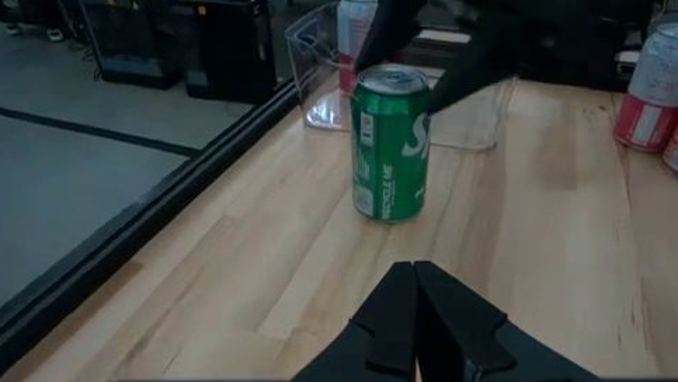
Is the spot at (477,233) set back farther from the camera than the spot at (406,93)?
yes
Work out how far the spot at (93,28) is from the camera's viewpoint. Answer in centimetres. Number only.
283.7
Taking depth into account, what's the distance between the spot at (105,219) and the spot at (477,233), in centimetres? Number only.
175.5
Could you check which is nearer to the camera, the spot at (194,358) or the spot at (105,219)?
spot at (194,358)
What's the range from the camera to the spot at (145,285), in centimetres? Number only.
35.0
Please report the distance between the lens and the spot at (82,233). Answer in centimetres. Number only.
174.5
